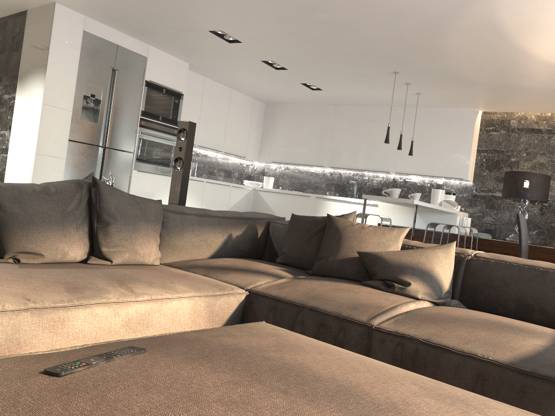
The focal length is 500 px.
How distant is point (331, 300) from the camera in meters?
2.06

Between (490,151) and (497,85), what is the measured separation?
1.62m

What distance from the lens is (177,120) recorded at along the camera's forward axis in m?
6.81

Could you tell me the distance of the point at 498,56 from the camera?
183 inches

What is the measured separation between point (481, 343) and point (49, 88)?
5.03 metres

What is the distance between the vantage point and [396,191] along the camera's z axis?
559 cm

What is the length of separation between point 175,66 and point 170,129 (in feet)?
2.72

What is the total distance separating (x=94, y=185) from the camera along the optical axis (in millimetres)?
2290

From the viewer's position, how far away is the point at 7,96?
5806mm

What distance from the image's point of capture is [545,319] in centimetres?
208

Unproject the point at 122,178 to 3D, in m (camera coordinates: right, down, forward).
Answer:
(-1.84, -0.35, 6.18)

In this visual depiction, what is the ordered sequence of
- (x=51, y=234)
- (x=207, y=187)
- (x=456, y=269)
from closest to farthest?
1. (x=51, y=234)
2. (x=456, y=269)
3. (x=207, y=187)

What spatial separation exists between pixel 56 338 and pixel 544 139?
6.81 meters

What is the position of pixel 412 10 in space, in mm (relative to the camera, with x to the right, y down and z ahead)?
(1107, -1622, 3962)

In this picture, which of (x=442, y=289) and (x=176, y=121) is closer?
(x=442, y=289)

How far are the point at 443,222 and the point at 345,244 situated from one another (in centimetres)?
446

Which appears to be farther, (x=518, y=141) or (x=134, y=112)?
(x=518, y=141)

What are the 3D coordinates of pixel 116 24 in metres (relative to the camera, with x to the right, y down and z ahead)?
(-1.75, -2.02, 5.66)

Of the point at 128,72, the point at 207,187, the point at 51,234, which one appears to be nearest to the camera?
the point at 51,234

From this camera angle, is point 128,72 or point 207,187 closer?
point 128,72

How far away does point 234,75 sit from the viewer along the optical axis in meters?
7.14

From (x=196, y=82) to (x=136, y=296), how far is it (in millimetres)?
5941

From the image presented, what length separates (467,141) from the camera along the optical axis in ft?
22.5
